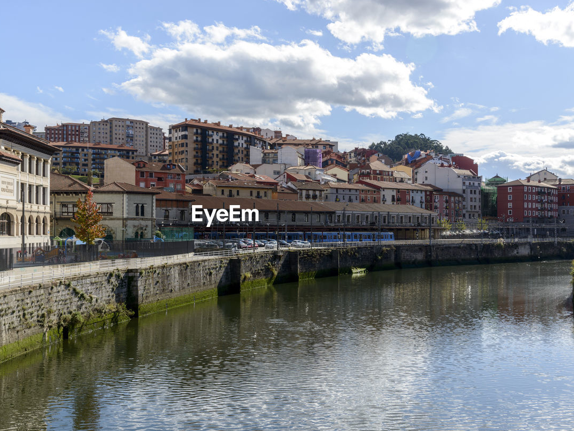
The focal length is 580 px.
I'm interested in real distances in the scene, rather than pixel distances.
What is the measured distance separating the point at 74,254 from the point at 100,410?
2106 cm

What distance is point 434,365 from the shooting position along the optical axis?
32976 millimetres

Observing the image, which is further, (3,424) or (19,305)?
(19,305)

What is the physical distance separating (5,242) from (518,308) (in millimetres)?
45997

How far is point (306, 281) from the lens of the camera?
7489cm

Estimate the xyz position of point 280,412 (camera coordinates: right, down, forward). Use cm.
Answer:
(-30, 846, 2515)

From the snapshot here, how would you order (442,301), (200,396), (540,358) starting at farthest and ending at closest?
1. (442,301)
2. (540,358)
3. (200,396)

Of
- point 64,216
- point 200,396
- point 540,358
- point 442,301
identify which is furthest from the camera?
point 64,216

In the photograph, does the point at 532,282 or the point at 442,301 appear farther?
the point at 532,282

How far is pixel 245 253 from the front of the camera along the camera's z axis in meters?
66.9

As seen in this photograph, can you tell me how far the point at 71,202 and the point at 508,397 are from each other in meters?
60.2

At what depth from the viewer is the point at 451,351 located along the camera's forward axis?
36.4 m

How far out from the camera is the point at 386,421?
2427 cm

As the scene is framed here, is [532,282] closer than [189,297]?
No

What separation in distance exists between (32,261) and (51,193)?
35.9 m

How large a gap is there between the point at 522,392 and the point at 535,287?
47212mm

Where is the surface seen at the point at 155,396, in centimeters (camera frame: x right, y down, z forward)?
(-610, 836, 2687)

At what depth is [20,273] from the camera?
34.0m

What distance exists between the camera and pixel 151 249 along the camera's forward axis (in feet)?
175

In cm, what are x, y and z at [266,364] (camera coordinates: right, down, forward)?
(-116, 829, 3254)

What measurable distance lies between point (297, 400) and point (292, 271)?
155 feet

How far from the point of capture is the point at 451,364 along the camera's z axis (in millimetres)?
33275

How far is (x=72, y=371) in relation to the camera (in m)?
29.8
